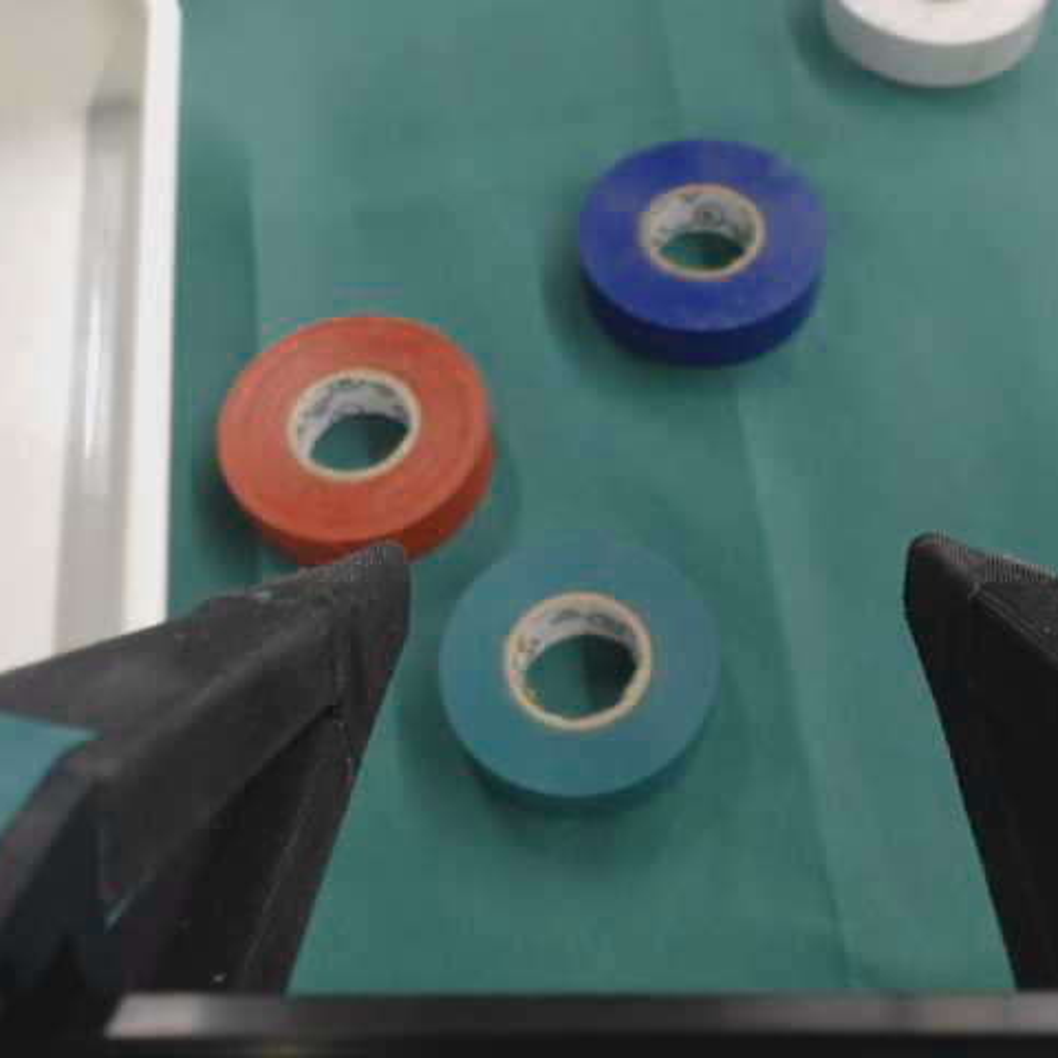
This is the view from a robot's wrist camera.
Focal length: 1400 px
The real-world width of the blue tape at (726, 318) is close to 0.072m.
